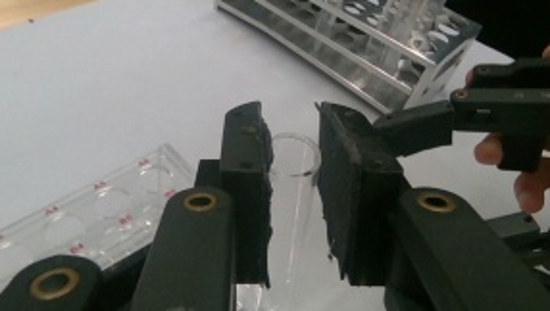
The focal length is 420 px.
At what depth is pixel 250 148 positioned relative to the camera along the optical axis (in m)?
0.089

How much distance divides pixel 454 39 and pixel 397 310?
0.334m

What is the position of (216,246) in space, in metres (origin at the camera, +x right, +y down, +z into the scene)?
(-0.009, 0.013, 0.062)

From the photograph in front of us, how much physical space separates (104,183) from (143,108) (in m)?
0.147

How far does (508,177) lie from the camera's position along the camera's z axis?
361 mm

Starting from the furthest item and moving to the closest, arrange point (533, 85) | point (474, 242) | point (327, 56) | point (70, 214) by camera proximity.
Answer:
point (327, 56), point (533, 85), point (70, 214), point (474, 242)

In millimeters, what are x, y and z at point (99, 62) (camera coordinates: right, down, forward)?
(-158, -84, 361)

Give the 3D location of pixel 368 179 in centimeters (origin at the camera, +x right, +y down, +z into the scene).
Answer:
(1.7, 0.4, 8.0)

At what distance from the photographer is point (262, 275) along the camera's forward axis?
0.287 feet

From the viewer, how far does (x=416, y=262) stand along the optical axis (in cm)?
6.8

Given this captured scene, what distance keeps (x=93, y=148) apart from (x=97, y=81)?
7.7 cm

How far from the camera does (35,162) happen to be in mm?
280

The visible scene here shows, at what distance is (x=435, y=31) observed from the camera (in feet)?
1.186

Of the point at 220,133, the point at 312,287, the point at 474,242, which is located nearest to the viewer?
the point at 474,242

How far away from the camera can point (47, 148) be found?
290 millimetres

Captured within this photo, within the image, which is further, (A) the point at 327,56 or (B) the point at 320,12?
(A) the point at 327,56

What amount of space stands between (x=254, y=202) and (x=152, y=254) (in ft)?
0.088

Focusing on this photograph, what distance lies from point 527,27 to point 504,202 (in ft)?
2.327

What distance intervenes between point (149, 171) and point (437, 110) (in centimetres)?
14.4

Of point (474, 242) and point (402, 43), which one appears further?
point (402, 43)

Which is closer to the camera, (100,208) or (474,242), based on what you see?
(474,242)

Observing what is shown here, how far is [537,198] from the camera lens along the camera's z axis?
0.232 m

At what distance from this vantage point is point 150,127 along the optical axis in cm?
32.2
